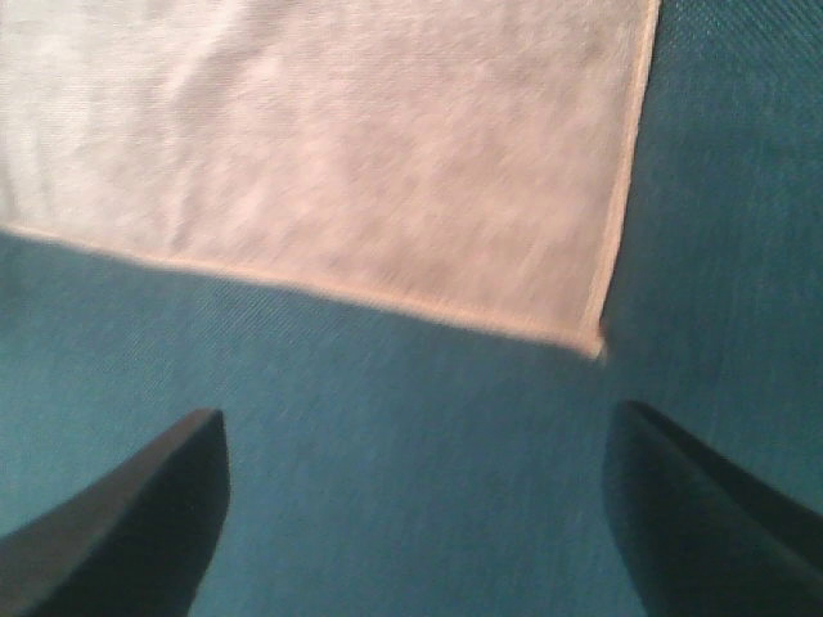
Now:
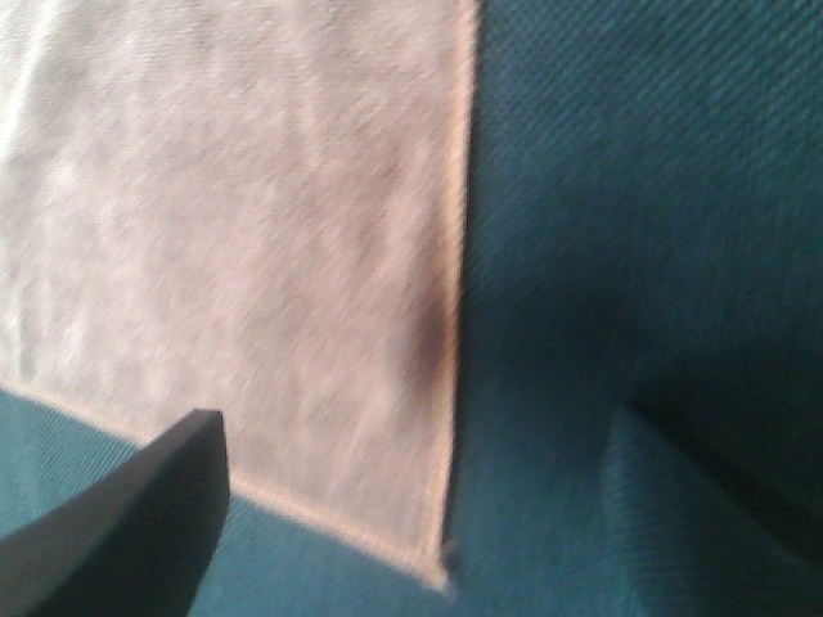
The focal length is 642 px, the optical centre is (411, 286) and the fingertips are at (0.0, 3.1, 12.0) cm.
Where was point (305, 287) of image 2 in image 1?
[503, 138]
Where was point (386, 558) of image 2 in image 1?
[549, 340]
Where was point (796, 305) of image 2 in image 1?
out of view
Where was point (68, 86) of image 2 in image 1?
out of view
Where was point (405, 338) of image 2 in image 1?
[589, 167]
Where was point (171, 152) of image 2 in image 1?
[388, 44]
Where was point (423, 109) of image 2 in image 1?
[624, 4]
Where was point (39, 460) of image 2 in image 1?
[191, 322]
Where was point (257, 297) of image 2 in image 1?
[455, 151]
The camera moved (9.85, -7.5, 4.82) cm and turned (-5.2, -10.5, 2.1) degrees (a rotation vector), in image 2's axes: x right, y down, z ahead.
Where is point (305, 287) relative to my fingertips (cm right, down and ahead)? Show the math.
In image 1: (503, 138)
Lens distortion: small
With the camera's turn undone = (503, 138) rotated by (5.2, 10.5, -2.1) degrees = (625, 61)
Parallax in x = 625 − 305 = 320 px
Pixels from centre = 625 − 411 = 214 px
Depth = (focal length × move right − pixels from centre × move ahead) ÷ parallax = (642 × 9.85 − 214 × 4.82) ÷ 320 = (6323.7 − 1031.48) ÷ 320 = 5292.22 ÷ 320 = 16.5 cm
Right of the camera = (x − centre x) × depth ÷ focal length = (305 − 411) × 16.5 ÷ 642 = -2.7 cm
Down from the camera = (y − centre y) × depth ÷ focal length = (287 − 286) × 16.5 ÷ 642 = 0.0 cm
Offset = (right, down, depth) − fingertips = (-2.7, 0.0, 16.5) − (0.0, 3.1, 12.0) = (-2.7, -3.1, 4.5) cm
Is that point where the fingertips would close? no
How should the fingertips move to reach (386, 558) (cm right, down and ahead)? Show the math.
In image 1: (549, 340)
Lens distortion: small
With the camera's turn undone = (549, 340) rotated by (5.2, 10.5, -2.1) degrees = (679, 275)
Parallax in x = 679 − 386 = 293 px
Pixels from centre = 679 − 411 = 268 px
Depth = (focal length × move right − pixels from centre × move ahead) ÷ parallax = (642 × 9.85 − 268 × 4.82) ÷ 293 = (6323.7 − 1291.76) ÷ 293 = 5031.94 ÷ 293 = 17.2 cm
Right of the camera = (x − centre x) × depth ÷ focal length = (386 − 411) × 17.2 ÷ 642 = -0.7 cm
Down from the camera = (y − centre y) × depth ÷ focal length = (558 − 286) × 17.2 ÷ 642 = 7.3 cm
Offset = (right, down, depth) − fingertips = (-0.7, 7.3, 17.2) − (0.0, 3.1, 12.0) = (-0.7, 4.2, 5.2) cm
Is that point where the fingertips would close? no
